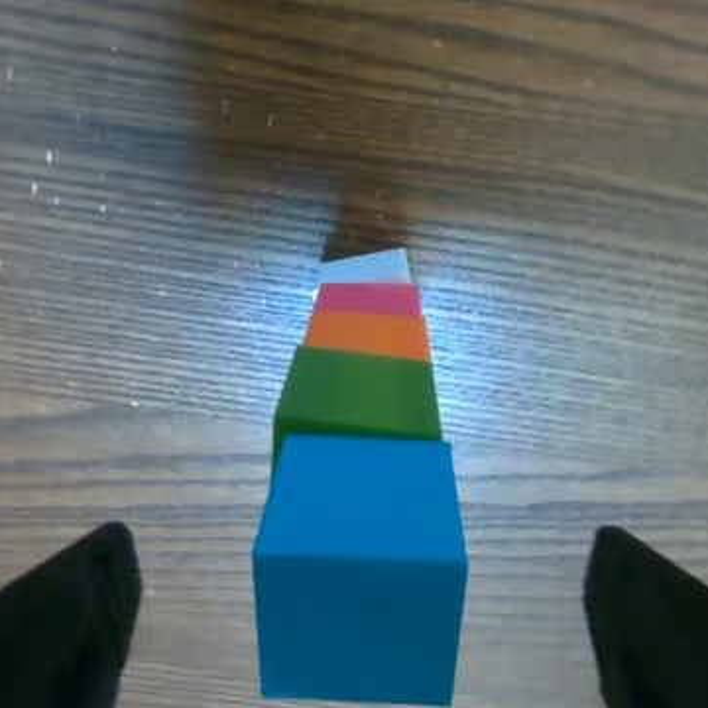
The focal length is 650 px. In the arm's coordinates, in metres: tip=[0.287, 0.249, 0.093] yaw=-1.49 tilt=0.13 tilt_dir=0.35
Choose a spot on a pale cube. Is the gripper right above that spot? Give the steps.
Pale cube: at (370, 266)
Where the gripper would land: (358, 558)
Gap right in the picture: about -0.002 m
Gap up in the picture: about 0.021 m
Picture right, in the arm's axes = (cos(yaw), sin(yaw)) = (cos(-1.49), sin(-1.49)) = (0.081, -0.997)
Picture up, in the arm's axes = (-sin(yaw), cos(yaw)) = (0.997, 0.081)
Move = gap right * picture right + gap up * picture up = -0.002 * (0.081, -0.997) + 0.021 * (0.997, 0.081) = (0.021, 0.004) m
New position = tip + move = (0.287, 0.249) + (0.021, 0.004) = (0.308, 0.253) m
Distance to move = sqrt(0.021^2 + 0.004^2) = 0.021 m
Lined up (within 0.02 m)? 0.021 >= 0.02, so no
